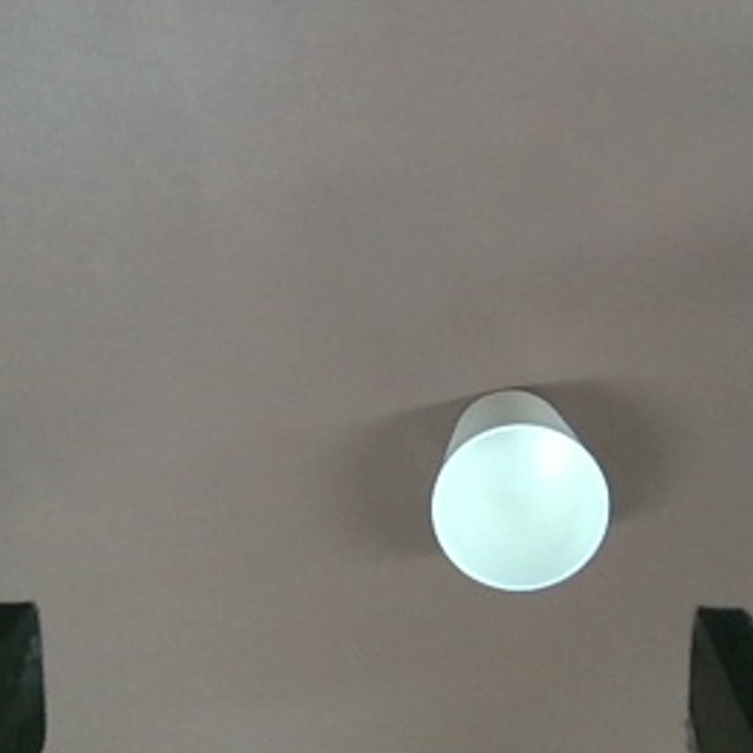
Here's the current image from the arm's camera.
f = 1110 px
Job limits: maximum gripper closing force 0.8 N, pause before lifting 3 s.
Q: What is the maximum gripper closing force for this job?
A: 0.8 N
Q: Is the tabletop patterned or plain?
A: Plain, with no pattern
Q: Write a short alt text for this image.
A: A white cup stands on a plain brownish-grey surface between the tips of a dark gripper, seen from above.
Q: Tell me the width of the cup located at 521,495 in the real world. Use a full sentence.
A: The width of the cup located at 521,495 is 0.080 metres.
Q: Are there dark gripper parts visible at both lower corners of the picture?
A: Yes, a dark gripper part shows in each lower corner.
